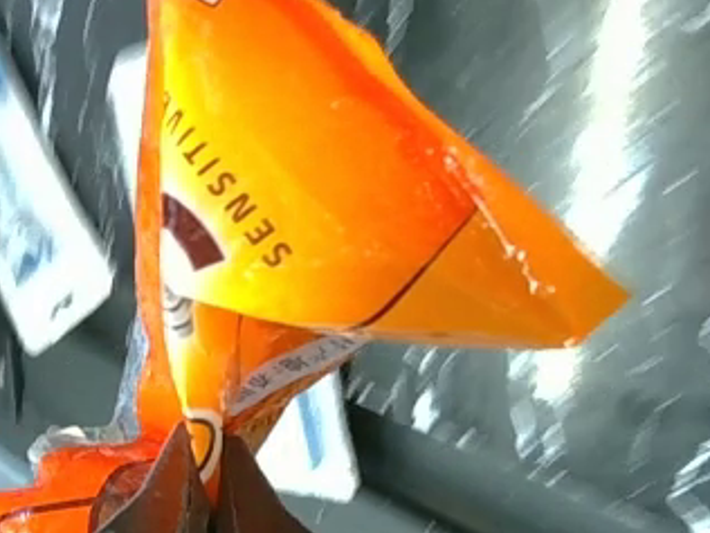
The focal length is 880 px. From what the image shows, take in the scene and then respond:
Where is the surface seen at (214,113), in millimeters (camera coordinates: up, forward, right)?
(21, 121, -19)

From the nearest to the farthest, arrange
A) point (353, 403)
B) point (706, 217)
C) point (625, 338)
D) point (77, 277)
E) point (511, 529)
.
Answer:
1. point (706, 217)
2. point (625, 338)
3. point (511, 529)
4. point (353, 403)
5. point (77, 277)

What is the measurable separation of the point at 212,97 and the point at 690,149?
0.590 feet

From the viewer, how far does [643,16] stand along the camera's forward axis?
0.857ft

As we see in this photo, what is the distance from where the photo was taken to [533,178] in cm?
29.2

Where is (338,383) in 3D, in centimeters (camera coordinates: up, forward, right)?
(-4.7, 35.3, -0.7)

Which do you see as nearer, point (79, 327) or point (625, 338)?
point (625, 338)

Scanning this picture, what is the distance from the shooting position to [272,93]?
0.122m

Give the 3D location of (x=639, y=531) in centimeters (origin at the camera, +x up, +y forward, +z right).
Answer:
(-8.8, 30.2, 9.3)

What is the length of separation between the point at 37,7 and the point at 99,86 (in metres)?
0.059

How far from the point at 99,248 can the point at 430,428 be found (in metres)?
0.202

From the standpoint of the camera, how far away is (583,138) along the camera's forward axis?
0.918 feet

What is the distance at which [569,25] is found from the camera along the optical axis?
0.274 m

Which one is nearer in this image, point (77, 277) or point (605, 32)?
point (605, 32)

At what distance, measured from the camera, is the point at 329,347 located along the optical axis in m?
0.132

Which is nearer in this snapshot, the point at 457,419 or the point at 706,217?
the point at 706,217

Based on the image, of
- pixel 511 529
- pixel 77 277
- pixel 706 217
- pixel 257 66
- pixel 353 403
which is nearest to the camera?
pixel 257 66

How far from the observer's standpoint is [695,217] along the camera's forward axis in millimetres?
265

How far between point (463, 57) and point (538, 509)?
6.32 inches

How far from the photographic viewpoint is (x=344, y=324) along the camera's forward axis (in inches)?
4.75

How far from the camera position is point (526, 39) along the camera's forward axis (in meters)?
0.283

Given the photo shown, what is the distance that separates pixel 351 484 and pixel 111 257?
0.175 metres
